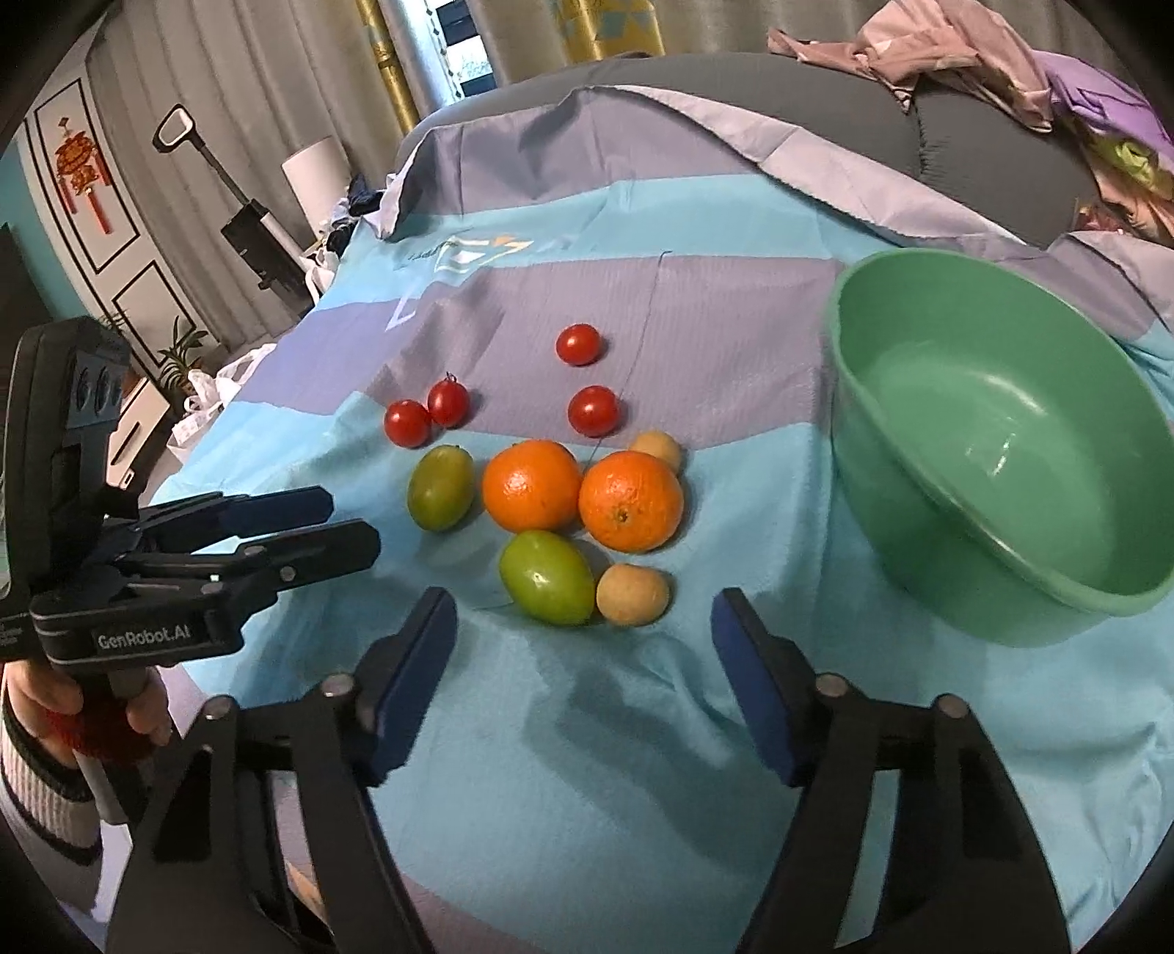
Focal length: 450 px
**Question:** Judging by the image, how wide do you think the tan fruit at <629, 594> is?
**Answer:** 2.8 cm

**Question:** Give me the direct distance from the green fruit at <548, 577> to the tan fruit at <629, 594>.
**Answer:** 3.2 cm

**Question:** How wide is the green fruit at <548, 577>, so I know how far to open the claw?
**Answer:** 4.4 cm

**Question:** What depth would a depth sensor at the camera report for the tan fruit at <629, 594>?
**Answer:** 16.2 cm

